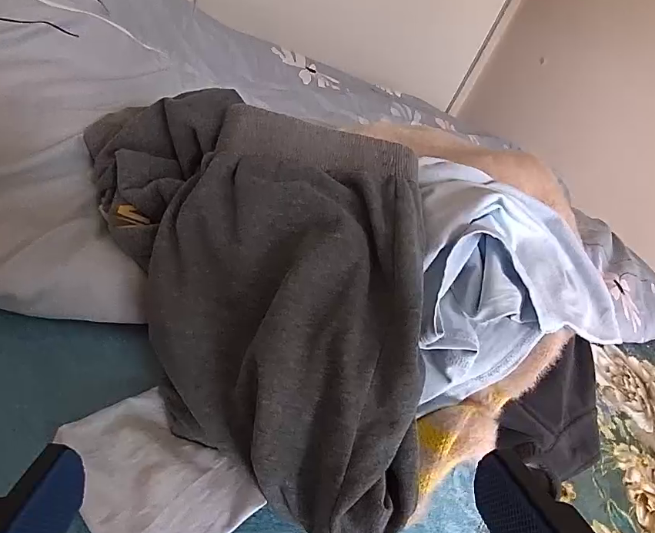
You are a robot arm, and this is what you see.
Input: Let me know how far beyond point 434,309 point 469,39 sits along the viewing direction.
A) 67.0 centimeters
B) 132.8 centimeters
Output: B)
Input: camera to point 448,438 distance pls
A) 14.4 centimeters
B) 29.1 centimeters
Output: B)
Input: Camera distance of point 126,329?
A) 33.2 centimeters
B) 16.1 centimeters
Output: A)
